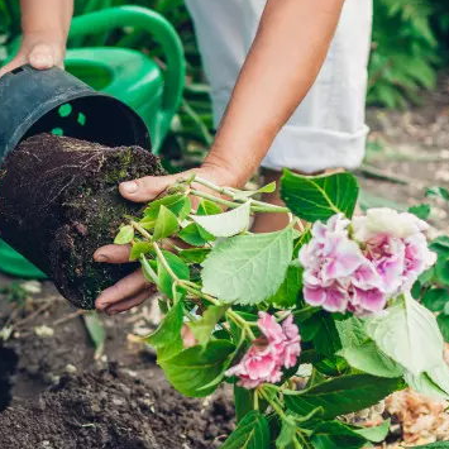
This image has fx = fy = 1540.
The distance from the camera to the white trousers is 1.73 metres.
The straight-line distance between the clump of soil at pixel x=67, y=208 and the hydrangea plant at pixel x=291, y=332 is 0.24 metres.
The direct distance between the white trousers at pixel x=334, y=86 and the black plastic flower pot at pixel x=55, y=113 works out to 0.38 metres.
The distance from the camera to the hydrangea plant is 1.23 metres.
